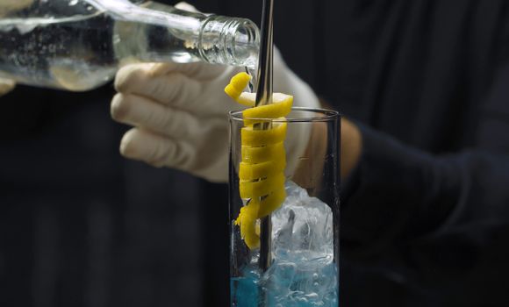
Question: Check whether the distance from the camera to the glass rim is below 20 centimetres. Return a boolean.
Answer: false

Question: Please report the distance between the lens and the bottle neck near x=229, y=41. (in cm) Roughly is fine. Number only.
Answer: 60

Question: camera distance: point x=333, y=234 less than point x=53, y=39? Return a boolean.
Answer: true

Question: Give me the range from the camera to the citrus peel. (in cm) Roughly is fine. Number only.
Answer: 54

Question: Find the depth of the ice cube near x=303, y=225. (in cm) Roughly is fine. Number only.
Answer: 56

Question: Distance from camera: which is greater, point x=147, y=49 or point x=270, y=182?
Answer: point x=147, y=49

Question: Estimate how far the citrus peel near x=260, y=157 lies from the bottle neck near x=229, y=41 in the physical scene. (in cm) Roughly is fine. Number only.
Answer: 9

